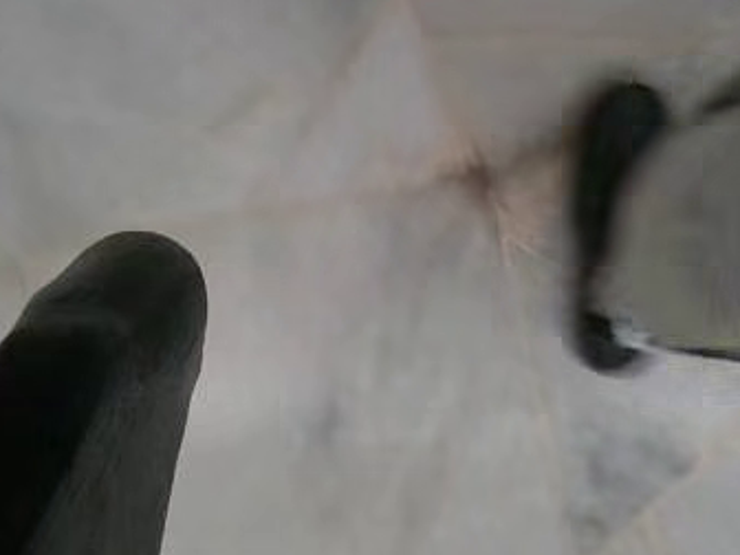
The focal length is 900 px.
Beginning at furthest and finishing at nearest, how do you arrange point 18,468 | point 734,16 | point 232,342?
point 232,342, point 734,16, point 18,468

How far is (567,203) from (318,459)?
0.259 m

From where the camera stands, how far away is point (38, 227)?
66.5 cm

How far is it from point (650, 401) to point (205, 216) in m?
0.334

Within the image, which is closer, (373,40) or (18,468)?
(18,468)

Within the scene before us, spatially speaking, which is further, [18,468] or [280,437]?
[280,437]

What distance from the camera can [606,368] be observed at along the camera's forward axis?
60.8 cm

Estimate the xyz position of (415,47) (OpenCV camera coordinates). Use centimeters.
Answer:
(3.0, -15.2, 58.3)

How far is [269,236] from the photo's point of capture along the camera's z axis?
63.2cm

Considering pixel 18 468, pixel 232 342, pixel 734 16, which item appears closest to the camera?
pixel 18 468

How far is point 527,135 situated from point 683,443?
23.9 cm

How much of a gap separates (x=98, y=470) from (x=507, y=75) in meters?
0.539

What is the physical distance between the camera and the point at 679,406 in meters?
0.606

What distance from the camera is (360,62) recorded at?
59.2cm

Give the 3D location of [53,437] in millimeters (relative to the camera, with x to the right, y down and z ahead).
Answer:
(-23, 12, 68)

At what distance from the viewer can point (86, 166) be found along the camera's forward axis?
64.5 cm

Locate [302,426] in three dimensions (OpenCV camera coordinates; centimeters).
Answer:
(-4.8, 10.7, 66.1)

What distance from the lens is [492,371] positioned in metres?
0.624

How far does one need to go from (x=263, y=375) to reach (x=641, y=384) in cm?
26.7

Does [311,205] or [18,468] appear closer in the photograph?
[18,468]

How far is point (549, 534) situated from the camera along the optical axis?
0.644 metres

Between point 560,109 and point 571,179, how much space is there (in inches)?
1.85

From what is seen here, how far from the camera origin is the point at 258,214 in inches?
24.78
